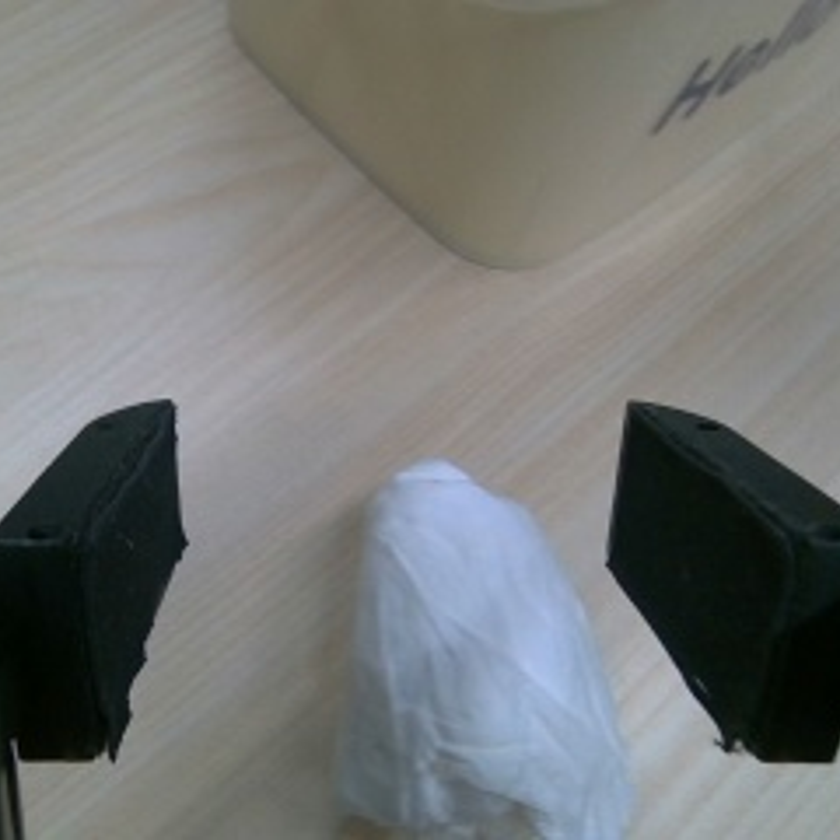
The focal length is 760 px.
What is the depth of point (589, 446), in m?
0.189
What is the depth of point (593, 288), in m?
0.211
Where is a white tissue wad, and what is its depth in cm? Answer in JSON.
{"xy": [481, 743], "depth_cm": 12.3}
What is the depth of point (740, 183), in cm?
23.4
